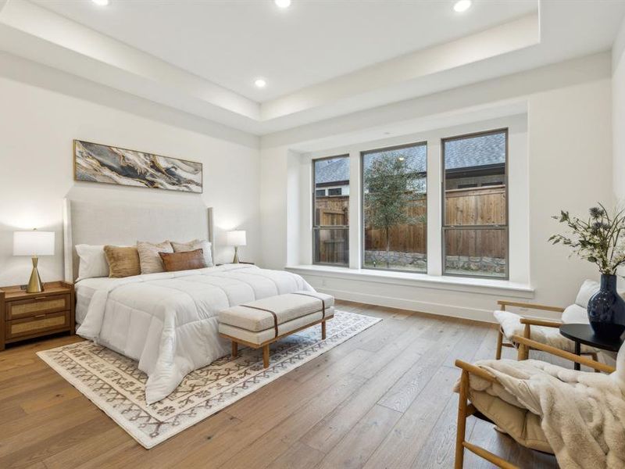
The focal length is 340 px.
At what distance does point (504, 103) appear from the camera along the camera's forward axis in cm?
408

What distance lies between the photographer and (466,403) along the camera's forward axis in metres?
1.54

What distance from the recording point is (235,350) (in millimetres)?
2950

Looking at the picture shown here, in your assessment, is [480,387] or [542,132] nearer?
[480,387]

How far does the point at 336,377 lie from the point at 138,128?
4.06 m

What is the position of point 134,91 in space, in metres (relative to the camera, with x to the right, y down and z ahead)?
(-2.33, -1.87, 4.35)

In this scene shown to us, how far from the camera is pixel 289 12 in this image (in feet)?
10.8

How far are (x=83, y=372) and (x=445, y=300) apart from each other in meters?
4.10

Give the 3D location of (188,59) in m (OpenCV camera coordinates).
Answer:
(-1.53, -2.15, 4.12)

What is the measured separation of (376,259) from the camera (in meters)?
5.80

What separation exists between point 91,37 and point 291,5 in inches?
84.7

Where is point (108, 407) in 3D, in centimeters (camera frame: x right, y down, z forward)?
(-132, 112, 213)

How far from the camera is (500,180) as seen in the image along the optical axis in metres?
4.67

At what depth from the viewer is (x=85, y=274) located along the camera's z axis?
3.69m

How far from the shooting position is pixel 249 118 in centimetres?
538

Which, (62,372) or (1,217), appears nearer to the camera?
(62,372)

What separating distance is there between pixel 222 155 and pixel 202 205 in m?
0.95

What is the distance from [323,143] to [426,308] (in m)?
3.15

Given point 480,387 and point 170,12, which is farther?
point 170,12

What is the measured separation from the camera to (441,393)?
2.43 m

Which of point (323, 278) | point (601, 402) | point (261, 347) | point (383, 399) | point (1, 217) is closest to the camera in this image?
point (601, 402)

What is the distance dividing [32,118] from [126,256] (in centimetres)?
179

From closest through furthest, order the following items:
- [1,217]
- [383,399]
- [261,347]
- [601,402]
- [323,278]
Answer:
[601,402] < [383,399] < [261,347] < [1,217] < [323,278]
